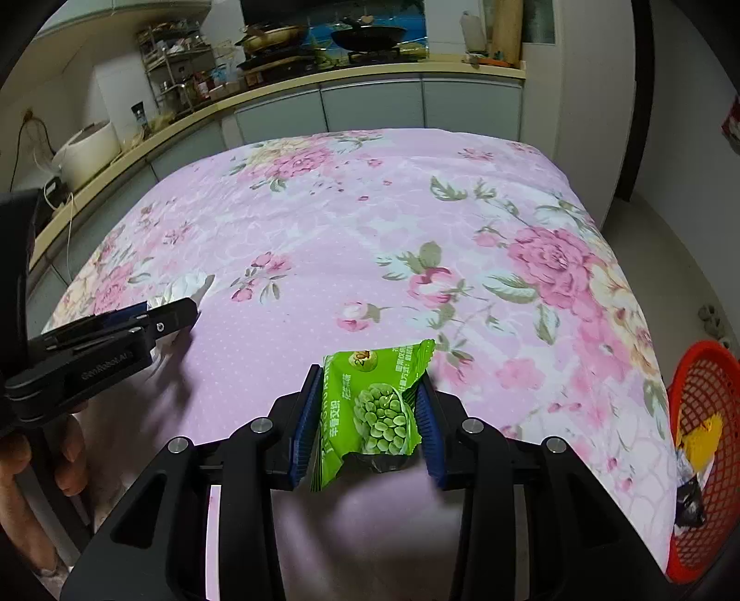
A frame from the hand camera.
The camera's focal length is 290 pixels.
Length of the straight line joining point (580,467) and the kitchen counter at pixel (323,79) (centimeters)?

112.7 centimetres.

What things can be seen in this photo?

There is a green snack packet, a floral cloth, black gripper jaws, a second gripper with a hand, a kitchen counter with pans, and a red basket.

Camera-to-point at pixel (189,282) range (centimeters)?

19.7 centimetres.

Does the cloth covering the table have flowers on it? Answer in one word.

Yes

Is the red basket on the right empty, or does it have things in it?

It has things in it

i need the depth for the kitchen counter at pixel (323,79)
In centimeters, please.

77.1 centimetres.

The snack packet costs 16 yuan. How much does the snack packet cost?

The snack packet costs 16 yuan.

